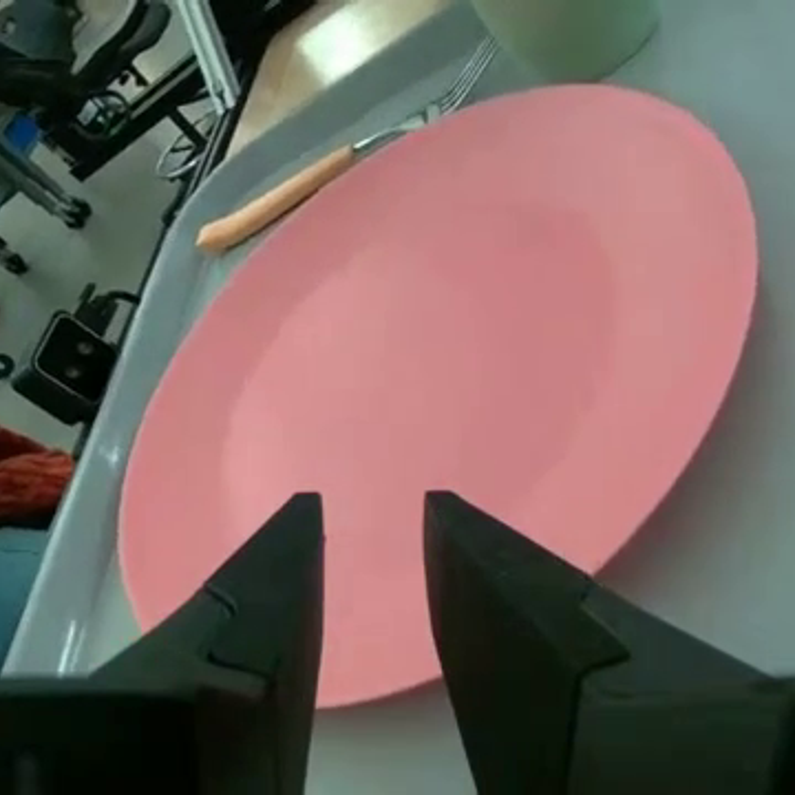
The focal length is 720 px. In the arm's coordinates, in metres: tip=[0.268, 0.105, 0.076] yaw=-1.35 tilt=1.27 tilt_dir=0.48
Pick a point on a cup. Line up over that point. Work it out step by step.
Cup: at (570, 36)
Where the gripper would land: (605, 704)
Gap right in the picture: about 0.069 m, ignoring height (the point only appears left of the landing spot because of the viewpoint)
Gap up in the picture: about 0.238 m
Picture right, in the arm's axes = (cos(yaw), sin(yaw)) = (cos(-1.35), sin(-1.35)) = (0.219, -0.976)
Picture up, in the arm's axes = (-sin(yaw), cos(yaw)) = (0.976, 0.219)
Move = gap right * picture right + gap up * picture up = 0.069 * (0.219, -0.976) + 0.238 * (0.976, 0.219) = (0.247, -0.015) m
Target = tip + move = (0.268, 0.105) + (0.247, -0.015) = (0.515, 0.090) m
Distance to move = sqrt(0.247^2 + (-0.015)^2) = 0.247 m
Lined up already (within 0.02 m)? 0.247 >= 0.02, so no
